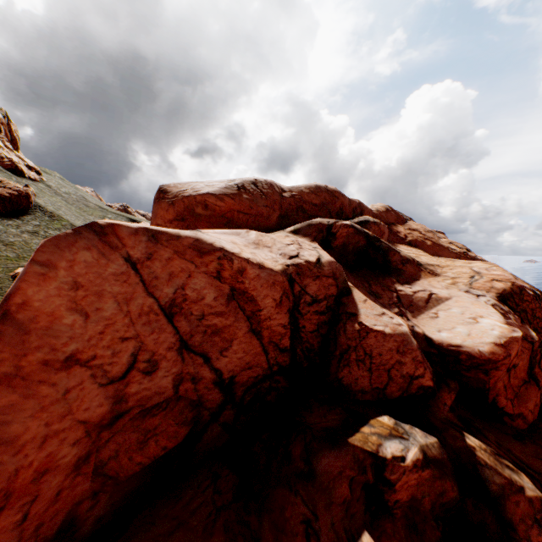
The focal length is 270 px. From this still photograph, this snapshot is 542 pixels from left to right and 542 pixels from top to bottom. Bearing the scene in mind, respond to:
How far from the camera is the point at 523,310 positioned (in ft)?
62.3

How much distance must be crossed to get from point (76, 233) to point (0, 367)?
511cm

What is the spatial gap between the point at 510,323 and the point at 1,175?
73644 millimetres

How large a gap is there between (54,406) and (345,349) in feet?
42.6

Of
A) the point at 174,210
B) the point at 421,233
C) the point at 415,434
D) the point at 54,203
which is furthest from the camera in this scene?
the point at 54,203

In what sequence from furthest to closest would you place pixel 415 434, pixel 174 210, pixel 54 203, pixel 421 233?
1. pixel 54 203
2. pixel 421 233
3. pixel 174 210
4. pixel 415 434

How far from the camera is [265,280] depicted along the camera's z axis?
14688mm

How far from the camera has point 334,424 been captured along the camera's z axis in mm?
12367

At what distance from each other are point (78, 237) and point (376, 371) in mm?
15201

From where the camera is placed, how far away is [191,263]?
13.7 meters

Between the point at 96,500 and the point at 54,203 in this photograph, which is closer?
the point at 96,500

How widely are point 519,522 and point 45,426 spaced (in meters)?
18.1

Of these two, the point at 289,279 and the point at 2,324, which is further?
the point at 289,279

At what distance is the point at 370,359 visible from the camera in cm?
1448

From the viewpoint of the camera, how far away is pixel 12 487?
26.5 feet

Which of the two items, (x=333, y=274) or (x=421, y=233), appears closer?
(x=333, y=274)

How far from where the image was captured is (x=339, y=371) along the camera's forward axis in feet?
48.9

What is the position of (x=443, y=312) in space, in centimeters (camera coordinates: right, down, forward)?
(1149, 274, 1806)

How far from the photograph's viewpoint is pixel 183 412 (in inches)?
484

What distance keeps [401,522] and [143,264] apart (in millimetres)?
14758

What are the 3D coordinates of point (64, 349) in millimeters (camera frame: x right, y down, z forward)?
(-7389, 2807, 9711)

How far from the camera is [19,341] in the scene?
887 cm

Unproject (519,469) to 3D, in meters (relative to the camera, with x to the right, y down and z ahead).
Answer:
(11.24, 8.98, 12.26)
